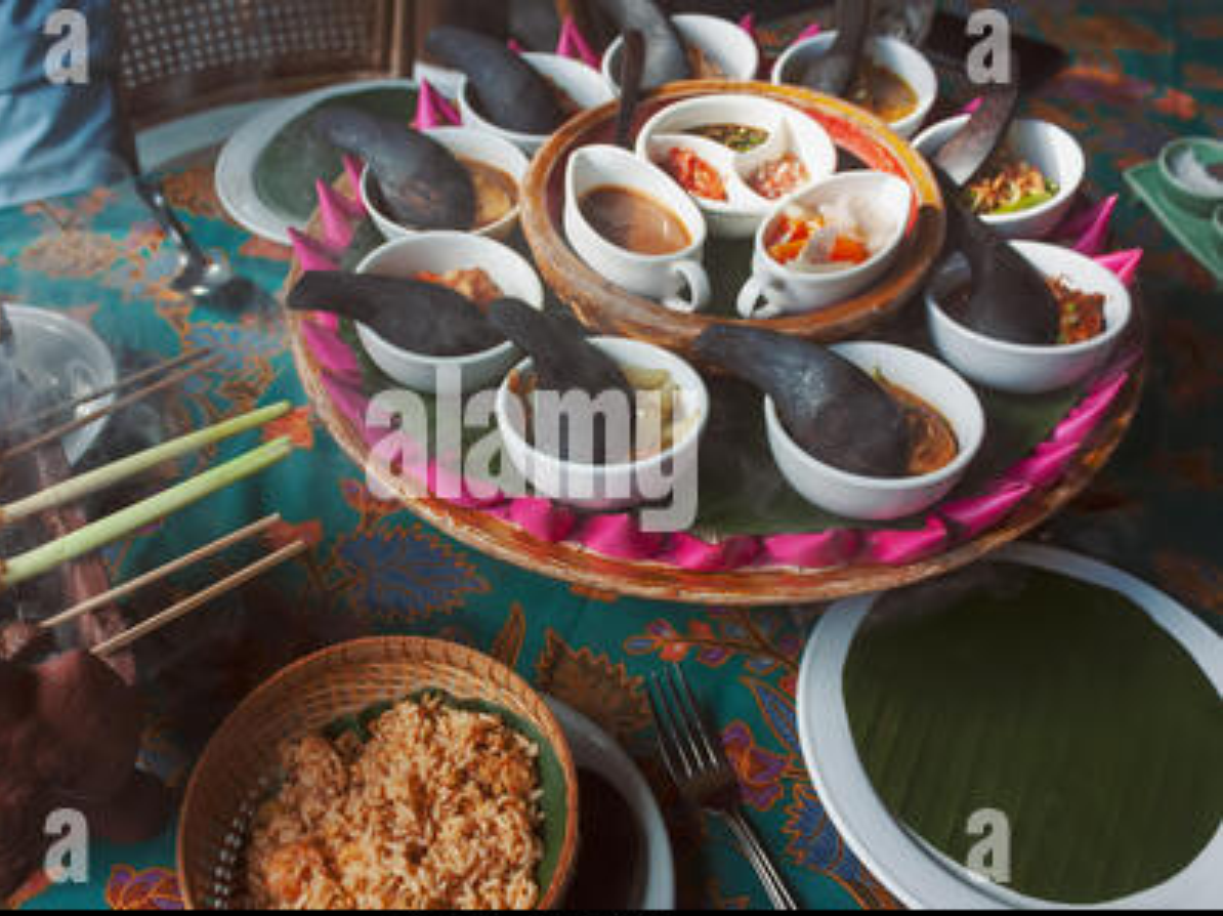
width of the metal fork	0.029 metres
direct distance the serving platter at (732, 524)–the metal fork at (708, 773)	0.126 metres
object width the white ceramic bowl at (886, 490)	0.101 metres
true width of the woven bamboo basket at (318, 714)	0.175 metres
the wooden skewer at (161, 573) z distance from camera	0.610 metres
